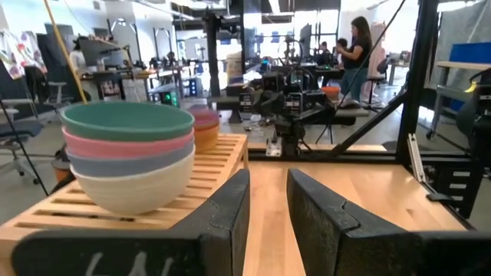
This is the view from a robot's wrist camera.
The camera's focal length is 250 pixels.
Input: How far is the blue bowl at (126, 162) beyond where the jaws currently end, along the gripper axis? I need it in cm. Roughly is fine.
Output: 13 cm or so.
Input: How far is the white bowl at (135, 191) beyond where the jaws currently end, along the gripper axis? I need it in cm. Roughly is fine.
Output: 13 cm or so.
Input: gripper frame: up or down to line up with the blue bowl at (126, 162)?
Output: Move down.
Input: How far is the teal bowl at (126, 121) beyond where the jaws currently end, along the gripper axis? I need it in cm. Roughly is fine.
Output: 24 cm or so.
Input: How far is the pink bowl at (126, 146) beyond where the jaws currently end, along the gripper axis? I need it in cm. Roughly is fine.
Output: 13 cm or so.
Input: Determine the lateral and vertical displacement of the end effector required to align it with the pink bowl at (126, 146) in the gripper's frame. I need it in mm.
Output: Shift 131 mm left and 34 mm down.
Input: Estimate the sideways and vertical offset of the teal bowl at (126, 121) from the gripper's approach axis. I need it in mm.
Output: You'd move 183 mm left and 39 mm down.
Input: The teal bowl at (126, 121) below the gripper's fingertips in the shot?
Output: No.
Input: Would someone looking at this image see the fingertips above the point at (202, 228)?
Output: Yes.
